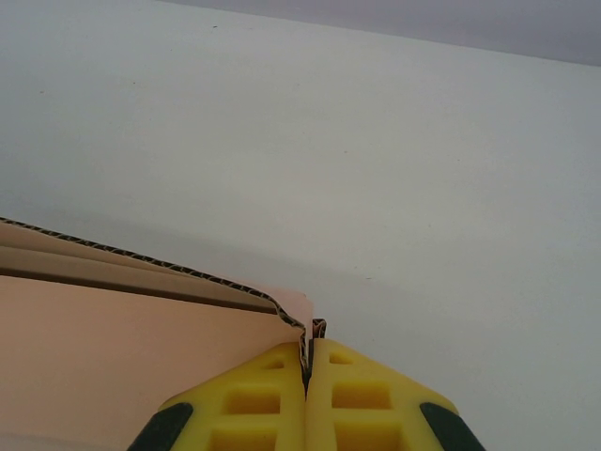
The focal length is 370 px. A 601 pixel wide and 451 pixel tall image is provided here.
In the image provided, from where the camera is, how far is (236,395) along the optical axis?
0.232ft

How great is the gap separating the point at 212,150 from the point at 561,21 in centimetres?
43.3

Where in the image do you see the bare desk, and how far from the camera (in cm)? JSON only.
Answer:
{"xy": [376, 141], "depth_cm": 33.0}

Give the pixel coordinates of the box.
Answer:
[122,357]

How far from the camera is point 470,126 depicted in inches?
13.83

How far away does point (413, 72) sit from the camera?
0.410 metres

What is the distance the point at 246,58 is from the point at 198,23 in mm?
109

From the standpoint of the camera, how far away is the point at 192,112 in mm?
342

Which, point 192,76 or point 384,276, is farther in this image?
point 192,76

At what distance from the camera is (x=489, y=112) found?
1.210 ft

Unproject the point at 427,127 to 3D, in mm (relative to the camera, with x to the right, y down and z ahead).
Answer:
(119, -93, 347)

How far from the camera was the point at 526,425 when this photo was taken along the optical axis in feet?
0.614

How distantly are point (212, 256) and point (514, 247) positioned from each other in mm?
212

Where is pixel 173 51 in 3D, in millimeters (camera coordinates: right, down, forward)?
(-147, -197, 413)

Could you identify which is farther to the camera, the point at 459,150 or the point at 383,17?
the point at 383,17

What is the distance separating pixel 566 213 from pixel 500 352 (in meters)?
0.145

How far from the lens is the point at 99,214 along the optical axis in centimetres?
26.0

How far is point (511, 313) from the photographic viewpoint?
228 millimetres

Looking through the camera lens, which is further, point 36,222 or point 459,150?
point 459,150
